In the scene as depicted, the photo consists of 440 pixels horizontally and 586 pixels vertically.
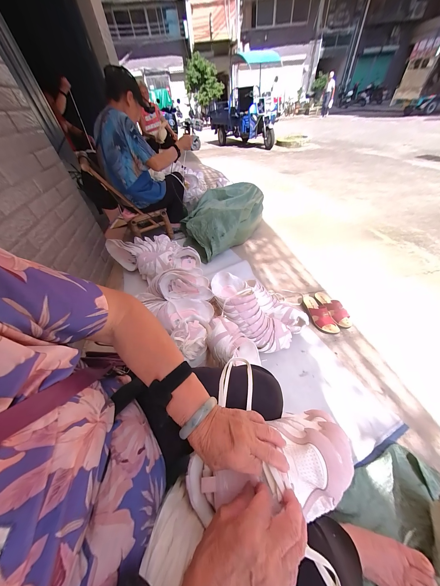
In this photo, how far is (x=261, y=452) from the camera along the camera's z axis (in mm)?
235

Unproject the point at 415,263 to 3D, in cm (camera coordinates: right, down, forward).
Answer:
(128.0, -19.2, 121.1)

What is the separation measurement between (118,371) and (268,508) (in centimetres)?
29.0

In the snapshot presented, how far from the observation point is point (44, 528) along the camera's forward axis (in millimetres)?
142

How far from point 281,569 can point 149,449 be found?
192 mm

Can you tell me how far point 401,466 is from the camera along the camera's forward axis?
1.758 ft

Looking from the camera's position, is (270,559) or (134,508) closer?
(270,559)

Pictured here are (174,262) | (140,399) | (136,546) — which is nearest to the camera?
(136,546)

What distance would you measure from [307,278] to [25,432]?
120.4 centimetres

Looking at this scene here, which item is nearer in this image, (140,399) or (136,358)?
(136,358)

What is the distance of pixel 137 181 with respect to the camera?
112.5 cm

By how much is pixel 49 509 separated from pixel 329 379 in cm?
81.2

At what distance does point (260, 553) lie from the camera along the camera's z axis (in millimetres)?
176

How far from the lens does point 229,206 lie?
1197mm

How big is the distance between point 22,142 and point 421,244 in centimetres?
231.9

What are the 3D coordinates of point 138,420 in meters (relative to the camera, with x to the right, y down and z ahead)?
(-0.123, 0.193, 0.280)

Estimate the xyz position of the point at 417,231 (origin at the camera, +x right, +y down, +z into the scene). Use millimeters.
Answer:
(1558, -483, 1461)

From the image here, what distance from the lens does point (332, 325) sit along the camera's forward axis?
86.0cm

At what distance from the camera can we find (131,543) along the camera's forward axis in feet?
0.67

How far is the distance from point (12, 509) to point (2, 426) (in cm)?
5.9

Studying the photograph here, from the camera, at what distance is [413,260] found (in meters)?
1.23

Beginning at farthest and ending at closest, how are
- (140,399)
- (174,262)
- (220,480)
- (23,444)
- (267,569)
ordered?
(174,262) → (140,399) → (220,480) → (267,569) → (23,444)

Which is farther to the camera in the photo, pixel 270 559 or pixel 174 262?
pixel 174 262
